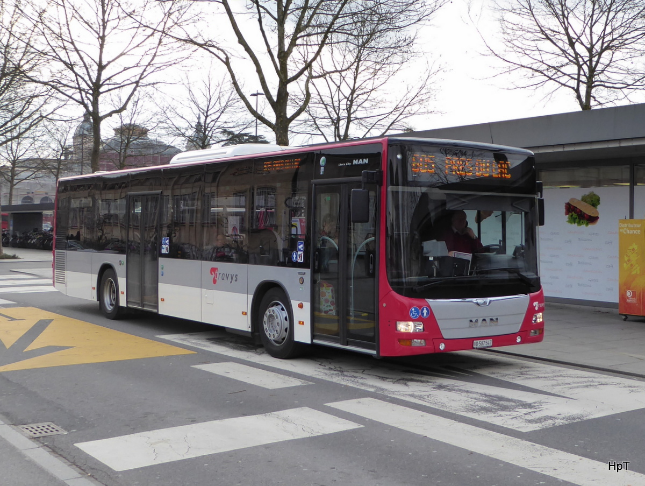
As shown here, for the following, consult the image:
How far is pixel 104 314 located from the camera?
1434cm

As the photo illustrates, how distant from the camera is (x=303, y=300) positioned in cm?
913

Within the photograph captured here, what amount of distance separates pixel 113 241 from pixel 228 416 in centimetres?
816

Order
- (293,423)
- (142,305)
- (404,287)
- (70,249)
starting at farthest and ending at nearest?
(70,249) > (142,305) > (404,287) > (293,423)

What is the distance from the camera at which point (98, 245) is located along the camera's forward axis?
47.1ft

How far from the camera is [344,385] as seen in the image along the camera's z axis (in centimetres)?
798

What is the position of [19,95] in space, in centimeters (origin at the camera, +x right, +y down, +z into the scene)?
(-1400, -680, 3209)

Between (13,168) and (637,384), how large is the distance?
45.4 m

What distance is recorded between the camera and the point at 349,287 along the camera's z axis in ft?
27.8

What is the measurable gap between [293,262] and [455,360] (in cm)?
270

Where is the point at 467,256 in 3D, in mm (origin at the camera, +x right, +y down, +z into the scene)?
(1728, 167, 8297)

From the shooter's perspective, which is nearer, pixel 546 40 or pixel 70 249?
pixel 70 249

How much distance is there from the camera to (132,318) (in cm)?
1432

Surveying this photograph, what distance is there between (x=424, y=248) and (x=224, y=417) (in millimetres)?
3059

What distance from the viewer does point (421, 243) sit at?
8031mm

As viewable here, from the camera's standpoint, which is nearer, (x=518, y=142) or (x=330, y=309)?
(x=330, y=309)

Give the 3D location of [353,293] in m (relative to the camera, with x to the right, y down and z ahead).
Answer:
(0.38, 0.61, 8.42)

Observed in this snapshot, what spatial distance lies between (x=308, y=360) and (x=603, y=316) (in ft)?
25.7

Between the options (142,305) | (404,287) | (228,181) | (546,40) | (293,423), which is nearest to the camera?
(293,423)

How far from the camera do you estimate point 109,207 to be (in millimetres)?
14000

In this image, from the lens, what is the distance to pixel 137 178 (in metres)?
13.2

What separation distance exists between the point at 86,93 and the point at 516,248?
22569mm

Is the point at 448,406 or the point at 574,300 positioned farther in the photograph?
the point at 574,300
